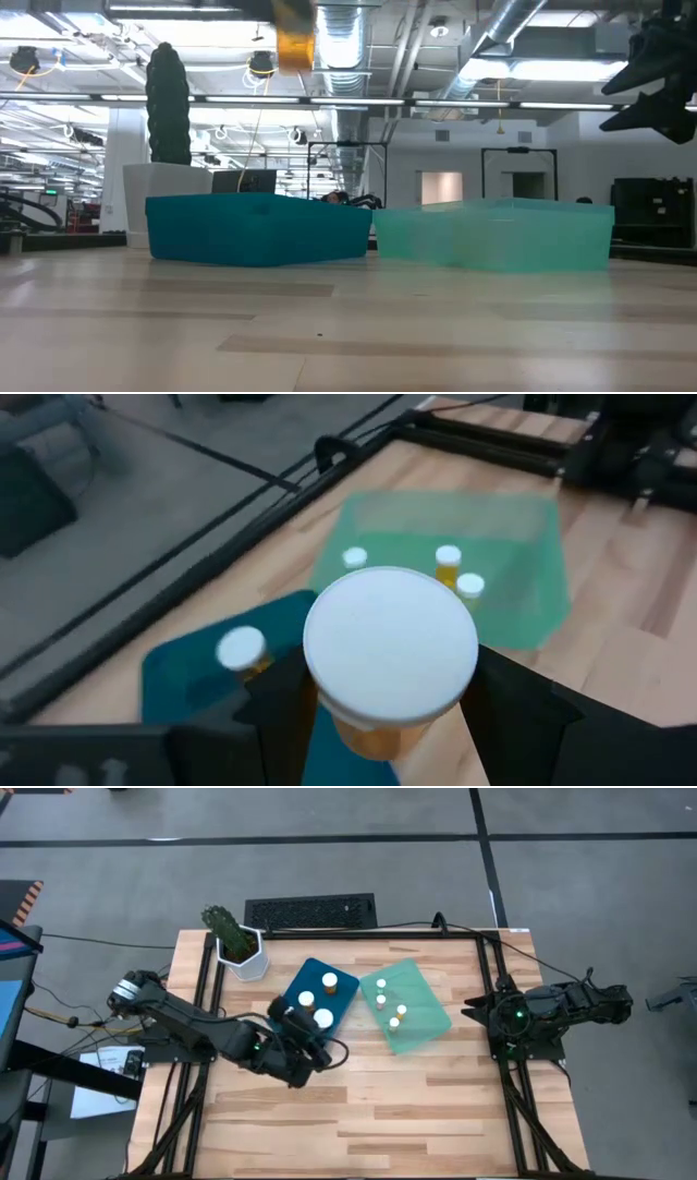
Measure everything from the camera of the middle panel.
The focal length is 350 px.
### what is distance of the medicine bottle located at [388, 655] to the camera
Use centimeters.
Roughly 9 cm.

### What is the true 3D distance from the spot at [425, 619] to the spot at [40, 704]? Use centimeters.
Roughly 51 cm.

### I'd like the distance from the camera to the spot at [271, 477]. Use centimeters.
Roughly 237 cm.

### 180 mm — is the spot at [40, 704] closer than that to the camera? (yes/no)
No.

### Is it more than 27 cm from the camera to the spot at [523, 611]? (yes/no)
Yes.

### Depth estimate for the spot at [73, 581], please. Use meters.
Roughly 1.96 m.

